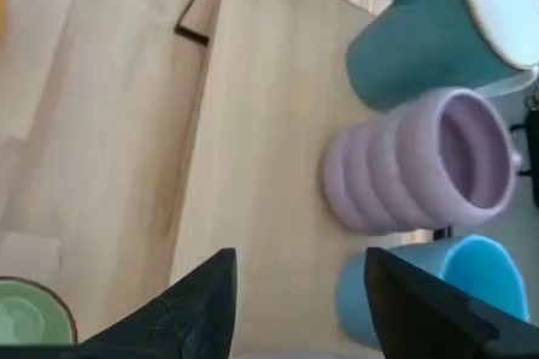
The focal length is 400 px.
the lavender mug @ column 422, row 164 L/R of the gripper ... right
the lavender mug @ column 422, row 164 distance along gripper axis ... 11.6 cm
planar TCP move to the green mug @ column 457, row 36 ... right by 10.9 cm, then up by 6.4 cm
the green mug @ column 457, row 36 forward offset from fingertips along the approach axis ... 17.2 cm
